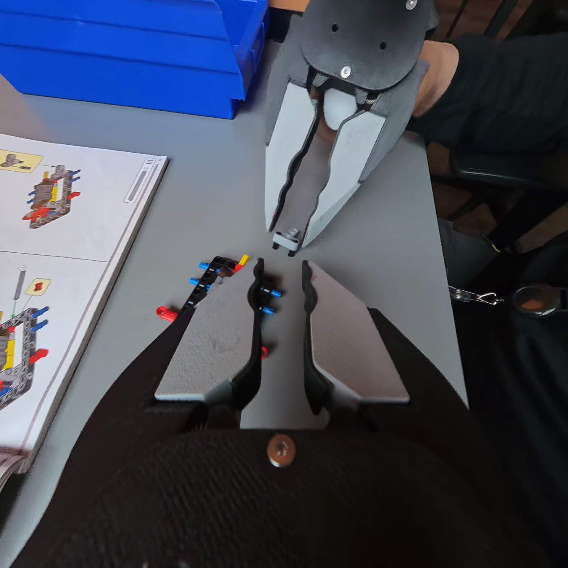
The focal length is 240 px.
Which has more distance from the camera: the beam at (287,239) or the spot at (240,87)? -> the spot at (240,87)
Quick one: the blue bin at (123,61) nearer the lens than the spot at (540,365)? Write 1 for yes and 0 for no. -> 0
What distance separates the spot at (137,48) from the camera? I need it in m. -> approx. 0.234 m
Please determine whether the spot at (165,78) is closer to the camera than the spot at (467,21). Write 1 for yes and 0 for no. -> 1
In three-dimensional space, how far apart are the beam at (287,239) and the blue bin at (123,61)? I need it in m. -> approx. 0.259 m
